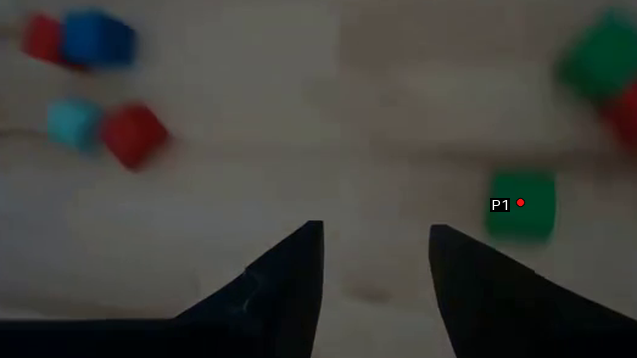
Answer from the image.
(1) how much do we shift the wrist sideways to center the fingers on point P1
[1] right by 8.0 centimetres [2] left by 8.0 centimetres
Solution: 1
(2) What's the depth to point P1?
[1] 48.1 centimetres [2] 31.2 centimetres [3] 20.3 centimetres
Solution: 3
